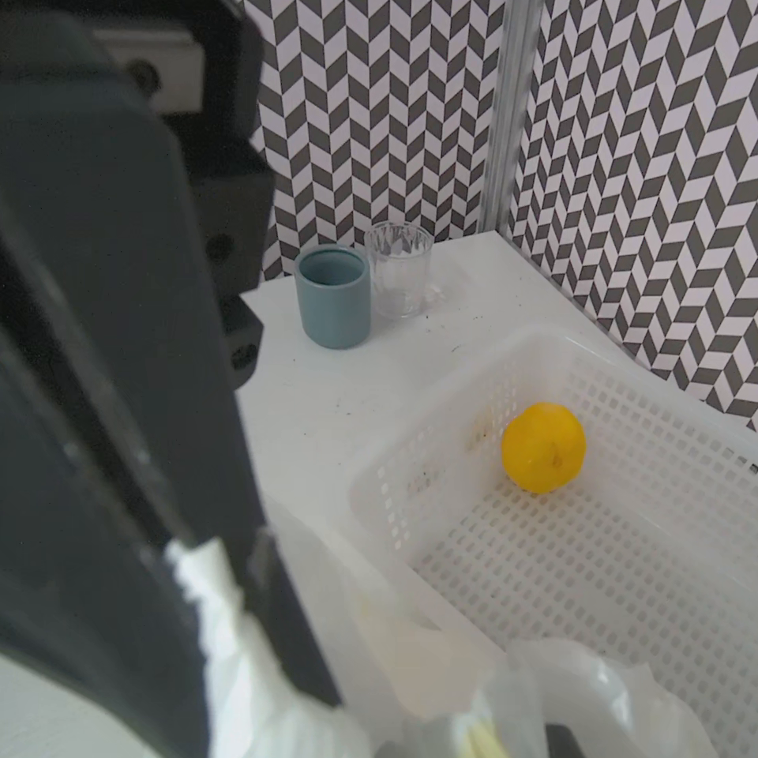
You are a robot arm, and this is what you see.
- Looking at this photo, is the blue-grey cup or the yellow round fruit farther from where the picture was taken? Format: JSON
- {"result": "blue-grey cup"}
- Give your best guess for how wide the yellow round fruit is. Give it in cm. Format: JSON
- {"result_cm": 7.4}
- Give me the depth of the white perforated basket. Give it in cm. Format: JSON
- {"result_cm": 45.2}
